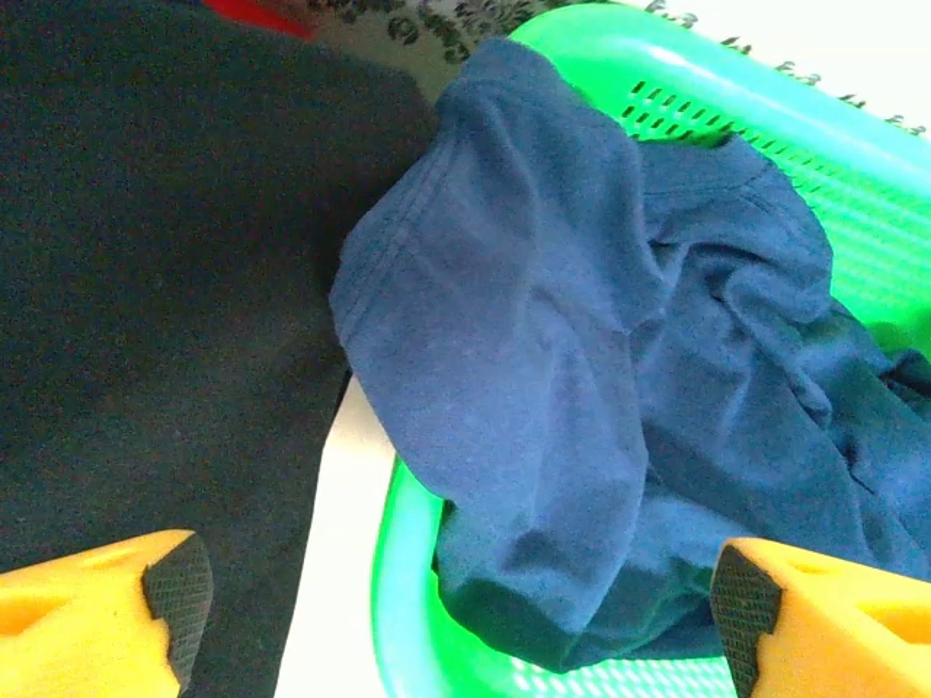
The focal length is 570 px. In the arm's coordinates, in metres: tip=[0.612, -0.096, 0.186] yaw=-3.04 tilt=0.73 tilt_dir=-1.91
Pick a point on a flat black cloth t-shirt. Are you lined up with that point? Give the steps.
Flat black cloth t-shirt: at (146, 291)
Spot straight below the gripper: (369, 522)
Gap right in the image ≈ -0.058 m
Gap up in the image ≈ 0.054 m
Image right, in the arm's axes = (cos(yaw), sin(yaw)) = (cos(-3.04), sin(-3.04)) = (-0.995, -0.101)
Image up, in the arm's axes = (-sin(yaw), cos(yaw)) = (0.101, -0.995)
Move = gap right * image right + gap up * image up = -0.058 * (-0.995, -0.101) + 0.054 * (0.101, -0.995) = (0.063, -0.048) m
New position = tip + move = (0.612, -0.096) + (0.063, -0.048) = (0.675, -0.144) m
Distance to move = sqrt(0.063^2 + (-0.048)^2) = 0.079 m
Lined up (within 0.02 m)? 0.079 >= 0.02, so no
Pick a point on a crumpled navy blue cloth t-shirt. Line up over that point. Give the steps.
Crumpled navy blue cloth t-shirt: at (582, 364)
Spot straight below the gripper: (369, 522)
Gap right in the image ≈ 0.082 m
Gap up in the image ≈ 0.053 m
Image right, in the arm's axes = (cos(yaw), sin(yaw)) = (cos(-3.04), sin(-3.04)) = (-0.995, -0.101)
Image up, in the arm's axes = (-sin(yaw), cos(yaw)) = (0.101, -0.995)
Move = gap right * image right + gap up * image up = 0.082 * (-0.995, -0.101) + 0.053 * (0.101, -0.995) = (-0.076, -0.061) m
New position = tip + move = (0.612, -0.096) + (-0.076, -0.061) = (0.536, -0.157) m
Distance to move = sqrt((-0.076)^2 + (-0.061)^2) = 0.097 m
Lined up before moving (within 0.02 m)? 0.097 >= 0.02, so no
